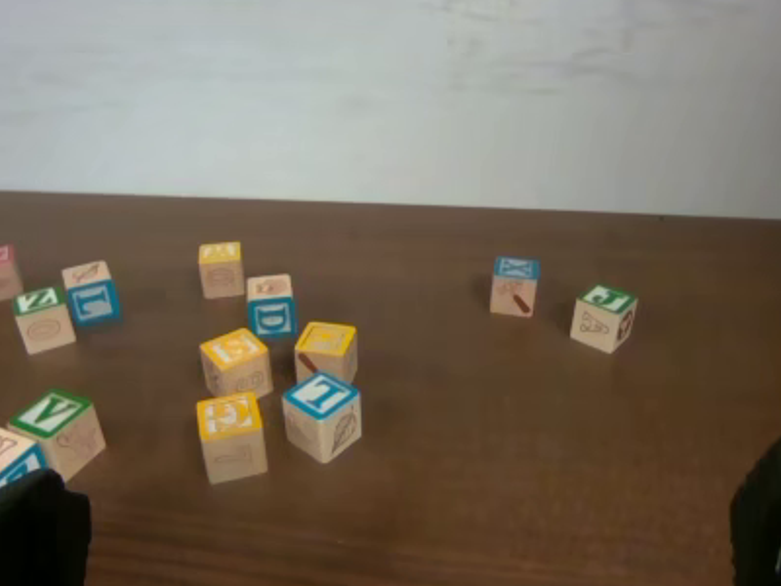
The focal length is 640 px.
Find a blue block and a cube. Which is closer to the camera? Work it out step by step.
Blue block: at (92, 297), depth ≈ 44.3 cm
Cube: at (231, 418), depth ≈ 31.6 cm
Comparison: 31.6 < 44.3
Closer: cube
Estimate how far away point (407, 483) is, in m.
0.320
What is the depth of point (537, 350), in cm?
41.7
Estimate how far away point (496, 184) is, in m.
0.611
